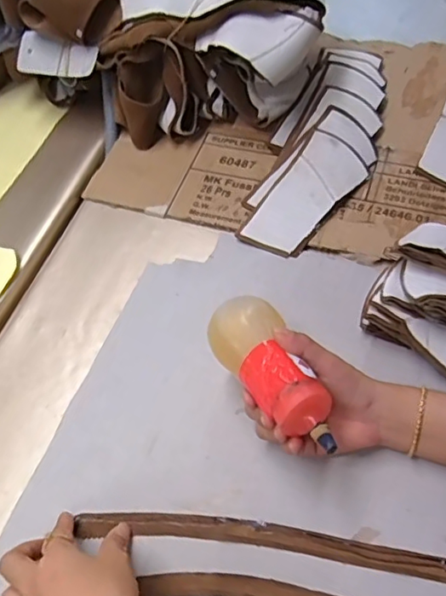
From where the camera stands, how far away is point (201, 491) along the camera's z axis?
1.519 ft

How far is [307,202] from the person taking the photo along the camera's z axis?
599 millimetres

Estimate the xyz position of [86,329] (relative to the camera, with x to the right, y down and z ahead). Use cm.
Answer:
(-13.7, 3.3, 57.2)

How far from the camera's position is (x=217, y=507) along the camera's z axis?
1.487ft

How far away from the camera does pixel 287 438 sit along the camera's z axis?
0.411 metres

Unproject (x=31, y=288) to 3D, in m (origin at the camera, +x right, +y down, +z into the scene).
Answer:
(-0.204, -0.008, 0.612)

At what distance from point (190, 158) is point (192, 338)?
246 mm

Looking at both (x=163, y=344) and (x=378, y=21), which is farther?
(x=378, y=21)

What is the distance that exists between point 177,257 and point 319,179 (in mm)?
180

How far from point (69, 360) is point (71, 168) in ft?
0.868

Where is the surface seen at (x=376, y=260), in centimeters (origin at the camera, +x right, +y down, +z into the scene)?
(16.3, -3.9, 56.4)

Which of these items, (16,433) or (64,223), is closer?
(16,433)

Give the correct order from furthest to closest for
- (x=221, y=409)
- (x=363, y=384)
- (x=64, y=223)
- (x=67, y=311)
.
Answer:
(x=64, y=223)
(x=67, y=311)
(x=221, y=409)
(x=363, y=384)

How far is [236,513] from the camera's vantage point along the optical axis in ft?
1.470

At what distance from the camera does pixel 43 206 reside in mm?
671

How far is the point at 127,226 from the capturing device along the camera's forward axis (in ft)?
2.101

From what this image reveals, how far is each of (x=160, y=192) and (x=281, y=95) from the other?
187 millimetres

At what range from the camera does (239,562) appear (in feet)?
1.400

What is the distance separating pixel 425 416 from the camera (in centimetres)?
42.7

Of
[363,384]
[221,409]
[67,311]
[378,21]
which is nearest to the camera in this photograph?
[363,384]

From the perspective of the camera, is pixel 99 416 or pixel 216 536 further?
pixel 99 416

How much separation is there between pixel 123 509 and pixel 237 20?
507 mm
